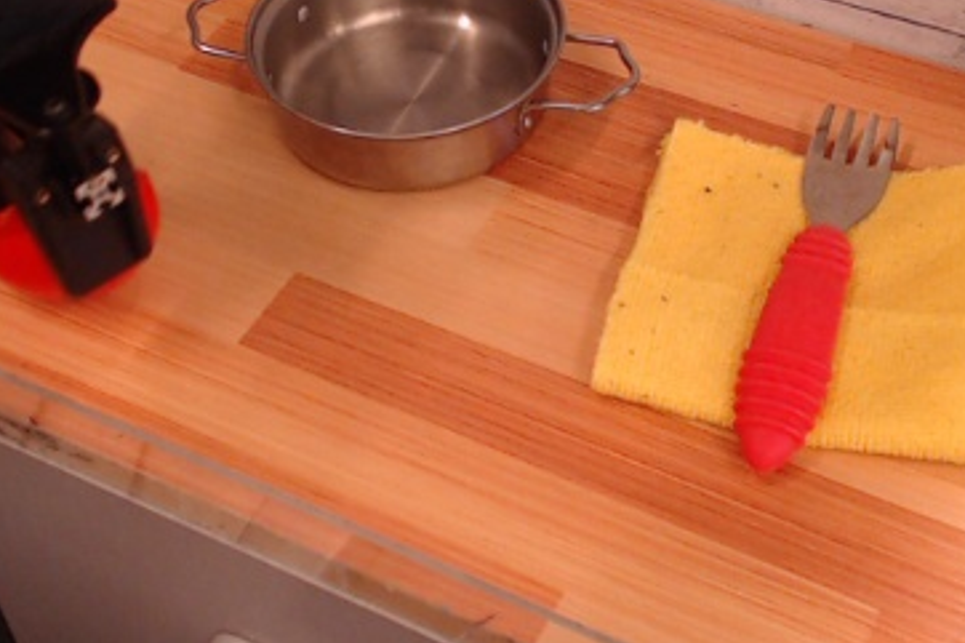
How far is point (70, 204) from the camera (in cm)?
40.1
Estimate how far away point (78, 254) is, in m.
0.412
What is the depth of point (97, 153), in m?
0.398
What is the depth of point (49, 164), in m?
0.393
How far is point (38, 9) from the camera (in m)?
0.404
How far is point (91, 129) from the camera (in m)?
0.399
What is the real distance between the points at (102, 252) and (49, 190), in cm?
3.4
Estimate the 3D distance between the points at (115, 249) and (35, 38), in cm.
5.9
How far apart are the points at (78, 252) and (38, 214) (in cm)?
2.4
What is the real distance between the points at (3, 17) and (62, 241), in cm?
5.7
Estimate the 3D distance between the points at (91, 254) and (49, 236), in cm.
2.1
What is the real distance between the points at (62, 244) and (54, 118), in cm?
4.0
